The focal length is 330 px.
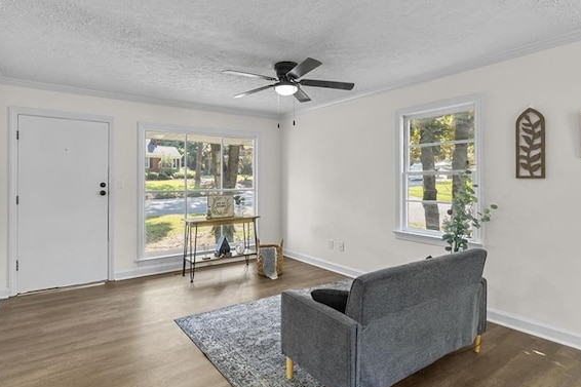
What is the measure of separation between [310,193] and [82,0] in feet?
12.7

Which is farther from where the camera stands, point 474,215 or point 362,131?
point 362,131

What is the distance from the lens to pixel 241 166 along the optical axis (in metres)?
5.56

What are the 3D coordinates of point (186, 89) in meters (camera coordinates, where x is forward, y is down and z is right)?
(4.10, -1.30, -1.31)

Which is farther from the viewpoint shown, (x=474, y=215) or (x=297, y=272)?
(x=297, y=272)

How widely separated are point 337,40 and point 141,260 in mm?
3737

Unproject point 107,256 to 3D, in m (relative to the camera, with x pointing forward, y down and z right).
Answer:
(4.27, 0.81, -2.40)

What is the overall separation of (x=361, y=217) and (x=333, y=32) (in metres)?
2.57

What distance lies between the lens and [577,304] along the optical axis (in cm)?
277

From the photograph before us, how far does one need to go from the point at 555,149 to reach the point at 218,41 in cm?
292

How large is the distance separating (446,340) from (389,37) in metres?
2.27

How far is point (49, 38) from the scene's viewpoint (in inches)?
102

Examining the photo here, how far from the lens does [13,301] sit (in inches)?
140

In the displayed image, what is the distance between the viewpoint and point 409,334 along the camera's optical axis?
6.64 ft

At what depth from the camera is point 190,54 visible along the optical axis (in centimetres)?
296

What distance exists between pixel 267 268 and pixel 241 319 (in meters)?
1.41

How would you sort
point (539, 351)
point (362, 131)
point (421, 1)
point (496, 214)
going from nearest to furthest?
point (421, 1) < point (539, 351) < point (496, 214) < point (362, 131)

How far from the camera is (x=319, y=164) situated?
5.14 m

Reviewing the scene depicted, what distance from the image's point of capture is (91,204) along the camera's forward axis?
4.14 m

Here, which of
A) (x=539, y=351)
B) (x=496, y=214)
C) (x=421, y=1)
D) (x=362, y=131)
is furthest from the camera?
(x=362, y=131)

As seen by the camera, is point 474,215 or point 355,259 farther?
point 355,259

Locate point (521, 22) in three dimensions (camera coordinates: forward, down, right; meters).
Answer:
(2.47, -1.25, 1.68)

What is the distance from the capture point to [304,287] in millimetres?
4142
